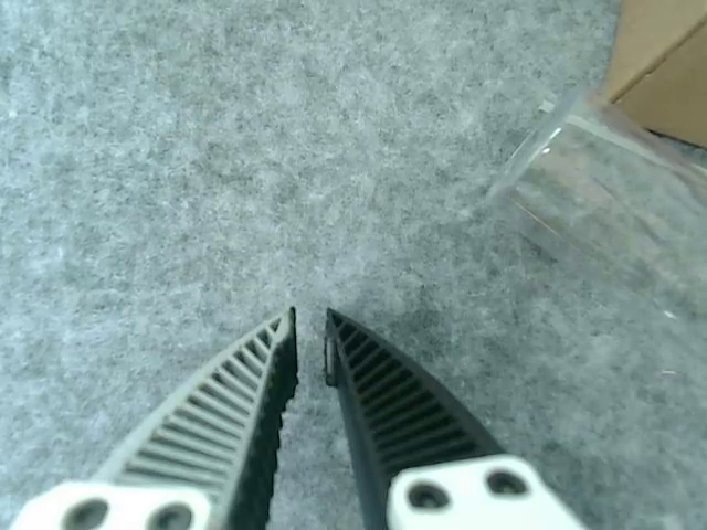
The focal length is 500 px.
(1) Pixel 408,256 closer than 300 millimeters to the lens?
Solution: yep
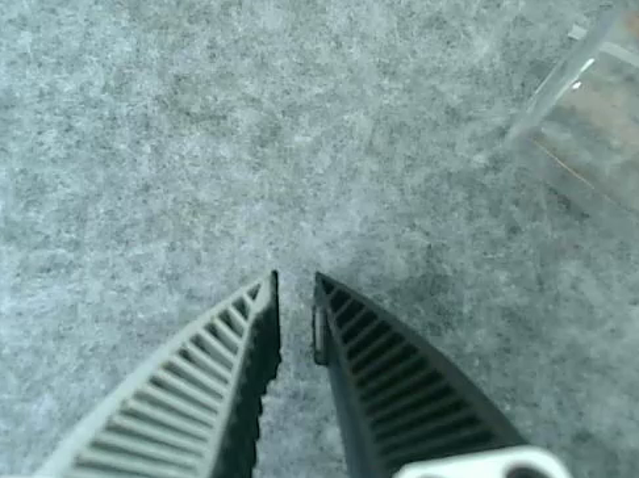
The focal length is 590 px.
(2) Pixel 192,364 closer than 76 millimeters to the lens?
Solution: nope
